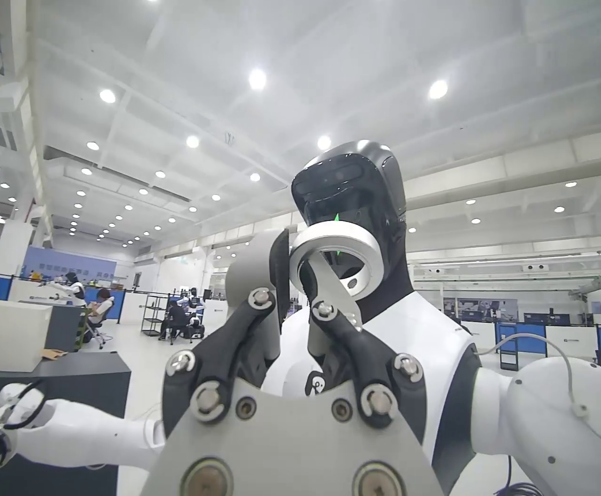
Of point <207, 108> and point <89, 189>, the camera is farther from point <89, 189>.
The distance between the lens and point <418, 189> is 4.73 m.
Measured from the camera, point <427, 191> is 4.61 m away.
The real-world distance between point <255, 55> and point <419, 397> is approximately 4.01 m.
